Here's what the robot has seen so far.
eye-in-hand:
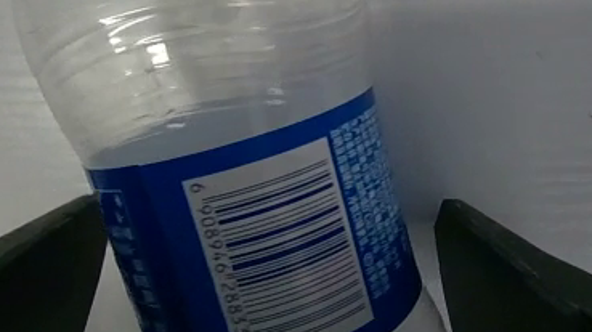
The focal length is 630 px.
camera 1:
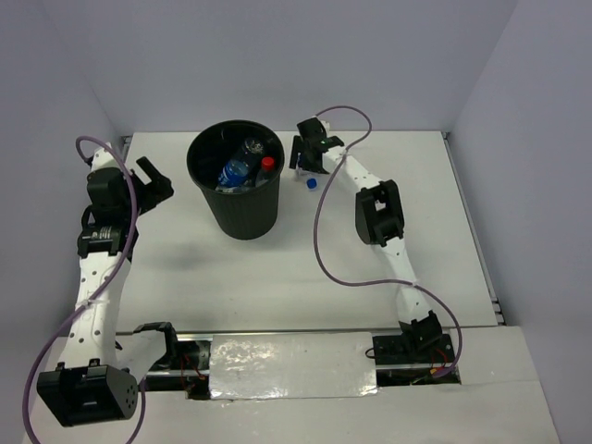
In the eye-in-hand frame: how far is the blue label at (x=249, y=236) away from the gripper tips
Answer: roughly 4.2cm
